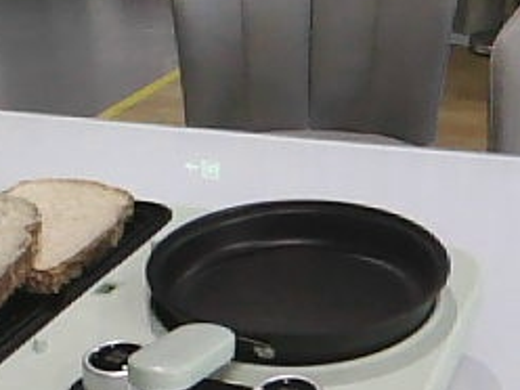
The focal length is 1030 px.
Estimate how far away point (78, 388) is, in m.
0.48
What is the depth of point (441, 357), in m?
0.50
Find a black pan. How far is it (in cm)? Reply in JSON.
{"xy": [311, 279], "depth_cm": 58.7}
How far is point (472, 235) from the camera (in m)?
0.77
